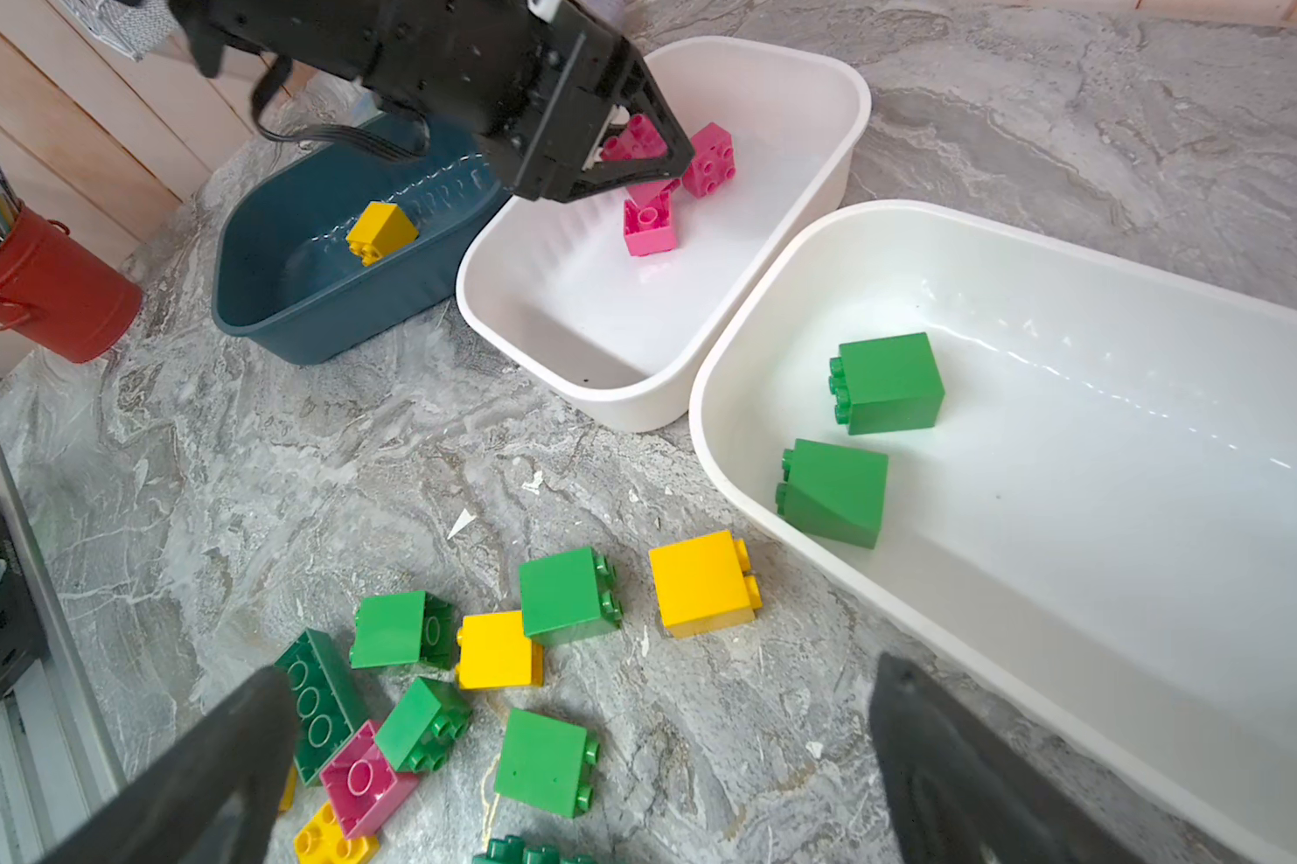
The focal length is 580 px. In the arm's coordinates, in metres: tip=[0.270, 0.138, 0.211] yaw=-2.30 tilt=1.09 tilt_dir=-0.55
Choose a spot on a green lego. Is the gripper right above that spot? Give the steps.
Green lego: at (571, 607)
Going straight down, the gripper lands at: (717, 747)
Error right in the image ≈ -0.056 m
Error up in the image ≈ 0.052 m
Image right, in the arm's axes = (cos(yaw), sin(yaw)) = (cos(-2.30), sin(-2.30)) = (-0.666, -0.746)
Image up, in the arm's axes = (-sin(yaw), cos(yaw)) = (0.746, -0.666)
Move = error right * image right + error up * image up = -0.056 * (-0.666, -0.746) + 0.052 * (0.746, -0.666) = (0.076, 0.007) m
Goal = tip + move = (0.270, 0.138) + (0.076, 0.007) = (0.346, 0.145) m
Distance to move = sqrt(0.076^2 + 0.007^2) = 0.076 m
Lined up (within 0.02 m)? 0.076 >= 0.02, so no
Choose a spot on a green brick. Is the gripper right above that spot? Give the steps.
Green brick: at (833, 487)
Going straight down, the gripper lands at: (717, 747)
Error right in the image ≈ 0.067 m
Error up in the image ≈ 0.087 m
Image right, in the arm's axes = (cos(yaw), sin(yaw)) = (cos(-2.30), sin(-2.30)) = (-0.666, -0.746)
Image up, in the arm's axes = (-sin(yaw), cos(yaw)) = (0.746, -0.666)
Move = error right * image right + error up * image up = 0.067 * (-0.666, -0.746) + 0.087 * (0.746, -0.666) = (0.020, -0.108) m
Goal = tip + move = (0.270, 0.138) + (0.020, -0.108) = (0.290, 0.030) m
Distance to move = sqrt(0.020^2 + (-0.108)^2) = 0.110 m
Lined up (within 0.02 m)? 0.110 >= 0.02, so no
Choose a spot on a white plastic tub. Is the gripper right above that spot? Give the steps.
White plastic tub: at (1166, 541)
Going straight down, the gripper lands at: (717, 747)
Error right in the image ≈ 0.188 m
Error up in the image ≈ 0.062 m
Image right, in the arm's axes = (cos(yaw), sin(yaw)) = (cos(-2.30), sin(-2.30)) = (-0.666, -0.746)
Image up, in the arm's axes = (-sin(yaw), cos(yaw)) = (0.746, -0.666)
Move = error right * image right + error up * image up = 0.188 * (-0.666, -0.746) + 0.062 * (0.746, -0.666) = (-0.079, -0.182) m
Goal = tip + move = (0.270, 0.138) + (-0.079, -0.182) = (0.191, -0.044) m
Distance to move = sqrt((-0.079)^2 + (-0.182)^2) = 0.198 m
Lined up (within 0.02 m)? 0.198 >= 0.02, so no
